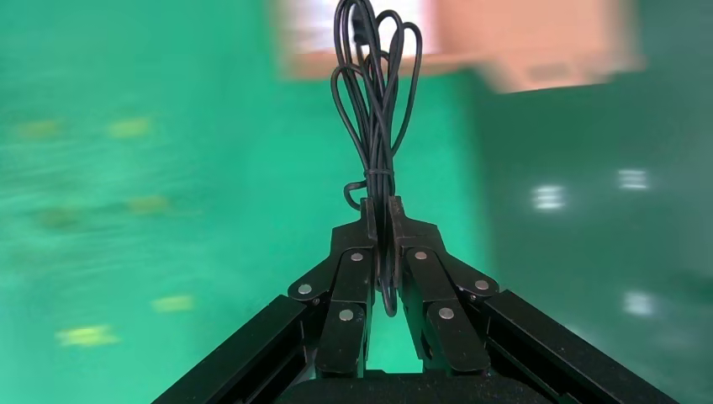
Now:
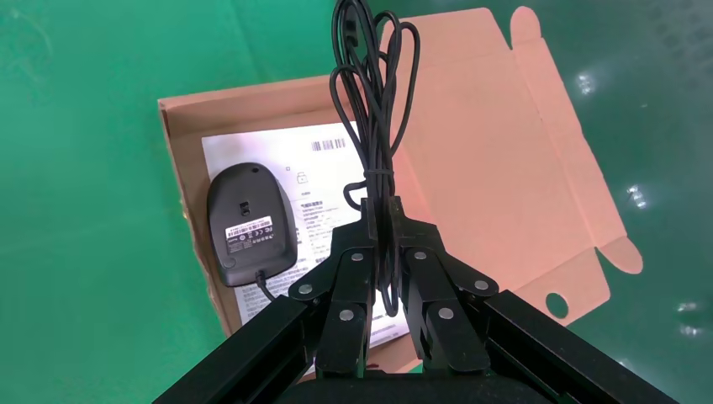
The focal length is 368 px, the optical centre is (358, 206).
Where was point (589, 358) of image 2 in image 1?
on the gripper
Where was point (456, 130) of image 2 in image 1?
out of view
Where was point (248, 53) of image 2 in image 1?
out of view
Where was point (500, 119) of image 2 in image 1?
out of view
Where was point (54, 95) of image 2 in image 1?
out of view
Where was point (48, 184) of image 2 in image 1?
out of view
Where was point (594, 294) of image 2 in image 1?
[571, 82]
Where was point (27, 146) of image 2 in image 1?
out of view
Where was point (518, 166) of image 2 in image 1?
out of view
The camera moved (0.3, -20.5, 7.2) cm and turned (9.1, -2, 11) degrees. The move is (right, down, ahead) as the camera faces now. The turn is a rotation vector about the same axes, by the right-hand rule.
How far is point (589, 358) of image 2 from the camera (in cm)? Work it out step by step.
In image 1: it moves with the camera, so can't triangulate
Estimated depth ~ 7.7 cm
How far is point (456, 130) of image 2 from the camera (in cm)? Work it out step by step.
In image 1: out of view, so can't triangulate
Estimated depth ~ 34.3 cm
